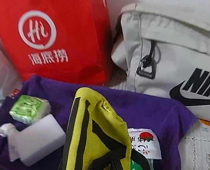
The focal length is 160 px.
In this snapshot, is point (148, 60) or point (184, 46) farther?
point (148, 60)

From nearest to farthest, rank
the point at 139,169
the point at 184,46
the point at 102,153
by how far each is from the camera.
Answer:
the point at 102,153
the point at 139,169
the point at 184,46

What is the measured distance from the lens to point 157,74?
251 mm

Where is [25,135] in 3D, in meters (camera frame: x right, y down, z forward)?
(-0.125, 0.076, 0.216)

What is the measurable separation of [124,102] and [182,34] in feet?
0.522

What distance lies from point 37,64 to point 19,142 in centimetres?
18.7

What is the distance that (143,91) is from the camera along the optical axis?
0.920 ft

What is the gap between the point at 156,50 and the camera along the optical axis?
24.5 cm

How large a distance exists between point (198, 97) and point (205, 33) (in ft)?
0.347

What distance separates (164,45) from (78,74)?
7.17 inches

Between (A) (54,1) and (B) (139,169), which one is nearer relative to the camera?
(B) (139,169)

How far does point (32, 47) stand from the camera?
1.005ft

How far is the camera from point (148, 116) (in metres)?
0.262

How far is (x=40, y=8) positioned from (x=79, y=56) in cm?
12.1

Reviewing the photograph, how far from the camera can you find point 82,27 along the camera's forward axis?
26.6 cm

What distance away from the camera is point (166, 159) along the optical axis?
0.606 ft

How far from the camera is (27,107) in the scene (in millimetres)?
283

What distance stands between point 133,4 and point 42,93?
258 mm

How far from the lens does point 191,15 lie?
8.51 inches

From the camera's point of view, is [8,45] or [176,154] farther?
[8,45]

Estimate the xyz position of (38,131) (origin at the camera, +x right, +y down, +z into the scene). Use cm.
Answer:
(-10.3, 7.0, 22.1)

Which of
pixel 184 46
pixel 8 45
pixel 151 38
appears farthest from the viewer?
pixel 8 45

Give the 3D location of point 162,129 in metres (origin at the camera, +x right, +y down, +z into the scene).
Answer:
(0.093, 0.067, 0.235)
